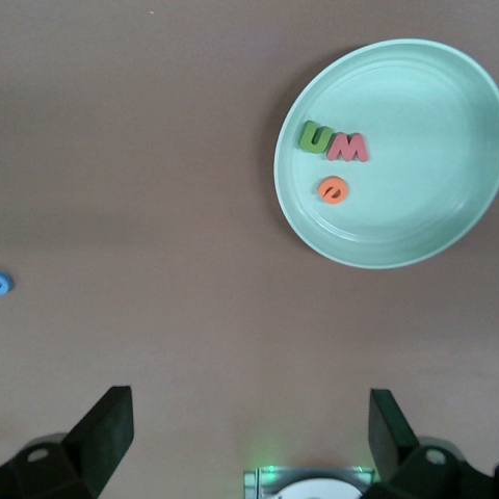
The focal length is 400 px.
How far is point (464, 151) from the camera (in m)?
0.353
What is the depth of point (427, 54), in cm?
30.3
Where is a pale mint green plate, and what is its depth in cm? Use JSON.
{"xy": [427, 111], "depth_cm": 33.7}
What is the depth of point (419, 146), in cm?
35.3
